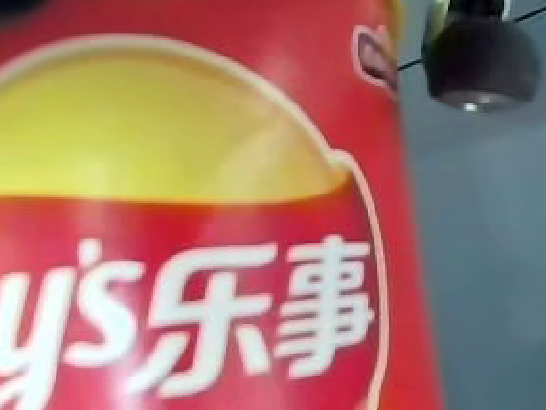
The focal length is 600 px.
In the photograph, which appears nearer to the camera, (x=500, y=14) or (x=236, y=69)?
(x=236, y=69)

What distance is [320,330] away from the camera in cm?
6.2

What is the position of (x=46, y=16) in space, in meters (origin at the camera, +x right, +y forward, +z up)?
(-0.022, 0.060, 0.019)

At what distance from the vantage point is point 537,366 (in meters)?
0.28

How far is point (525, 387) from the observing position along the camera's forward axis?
281 millimetres

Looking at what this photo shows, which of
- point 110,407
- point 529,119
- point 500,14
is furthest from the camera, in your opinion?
point 529,119

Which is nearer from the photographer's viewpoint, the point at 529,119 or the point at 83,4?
the point at 83,4

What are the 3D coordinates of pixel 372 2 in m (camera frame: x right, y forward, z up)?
(0.012, 0.072, 0.025)

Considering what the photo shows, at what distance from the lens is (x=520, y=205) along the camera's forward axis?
0.842ft

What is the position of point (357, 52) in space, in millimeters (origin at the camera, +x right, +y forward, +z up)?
(10, 69, 18)

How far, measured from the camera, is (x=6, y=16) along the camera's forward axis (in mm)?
59

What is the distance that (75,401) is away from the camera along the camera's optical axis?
56 mm

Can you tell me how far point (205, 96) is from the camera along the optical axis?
6.0cm

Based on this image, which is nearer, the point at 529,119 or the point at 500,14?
the point at 500,14

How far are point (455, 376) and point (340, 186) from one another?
0.26m

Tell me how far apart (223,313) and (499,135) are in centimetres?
22.2

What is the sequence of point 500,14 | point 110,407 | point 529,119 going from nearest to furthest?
point 110,407 → point 500,14 → point 529,119

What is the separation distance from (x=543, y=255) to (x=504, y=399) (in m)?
0.08

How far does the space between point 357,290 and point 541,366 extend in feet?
0.81

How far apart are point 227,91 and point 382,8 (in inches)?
1.03

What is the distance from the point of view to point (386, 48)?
7.4cm

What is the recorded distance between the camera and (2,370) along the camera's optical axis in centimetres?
5.8
